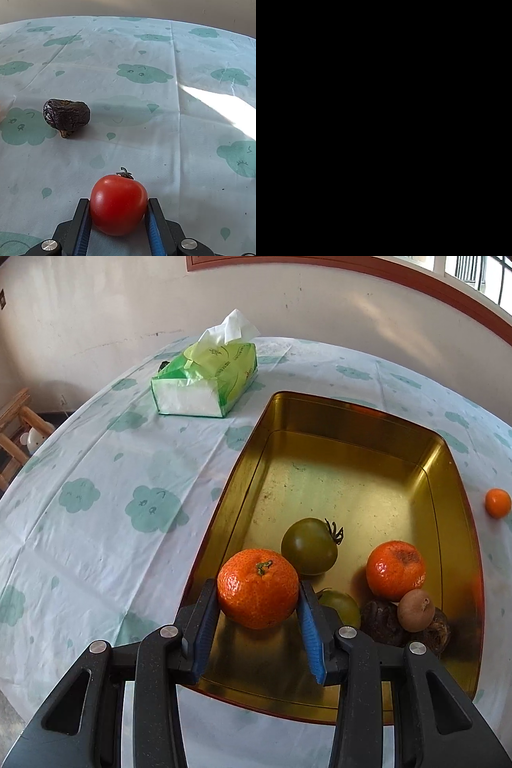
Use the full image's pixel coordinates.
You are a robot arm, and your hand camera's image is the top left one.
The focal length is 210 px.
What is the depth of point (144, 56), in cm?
26.4
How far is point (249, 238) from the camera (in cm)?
11.0
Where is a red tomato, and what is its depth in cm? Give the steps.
Position in the image: (118, 203)
Edges: (95, 225), (139, 182)
Apparent span = √((139 − 95)² + (225 − 182)²) = 62 px
Actual span ≈ 3.3 cm
Depth = focal length × actual span / apparent span = 210 × 3.3 / 62 = 11.2 cm
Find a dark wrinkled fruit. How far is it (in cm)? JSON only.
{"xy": [66, 117], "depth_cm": 15.2}
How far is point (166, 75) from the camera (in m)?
0.231
